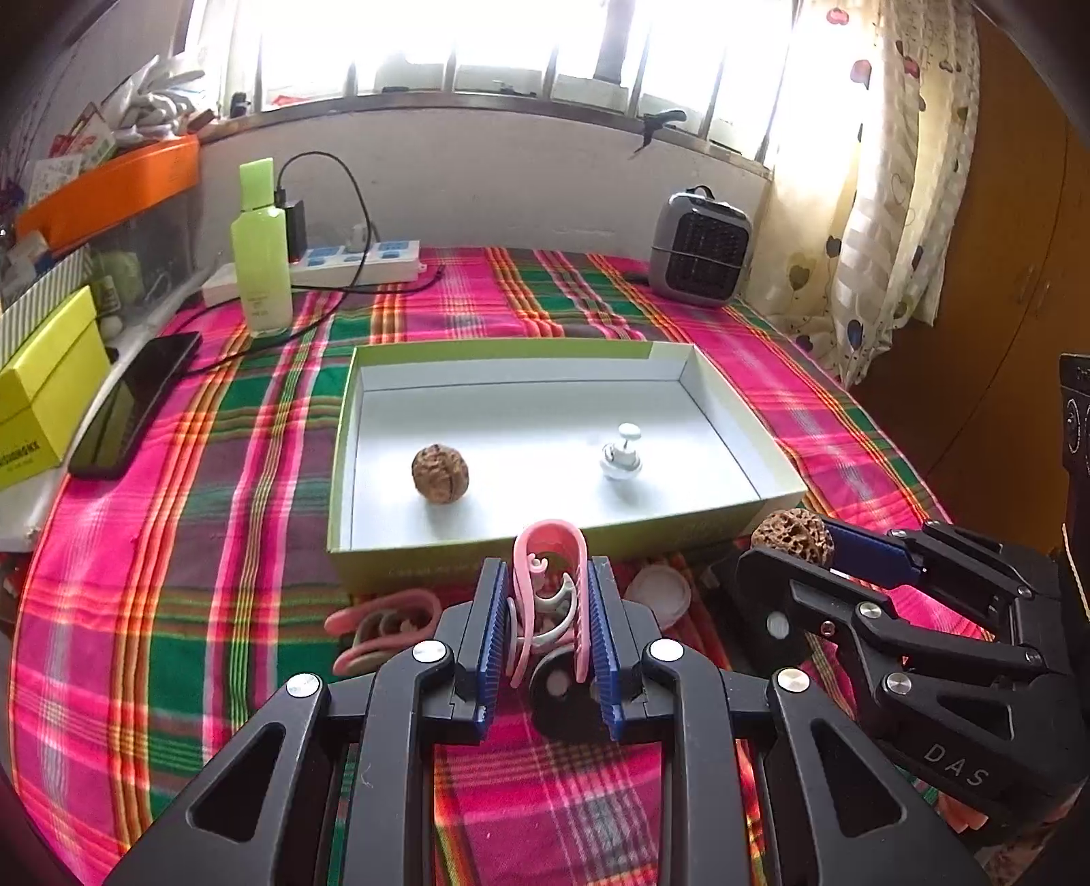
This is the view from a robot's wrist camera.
To stretch a string straight from the camera to one object, which needs the shorter string, the pink clip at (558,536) or the walnut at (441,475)?
=> the pink clip
Which statement about distance from the camera is false: the walnut is nearer or the pink clip is nearer?
=> the walnut is nearer
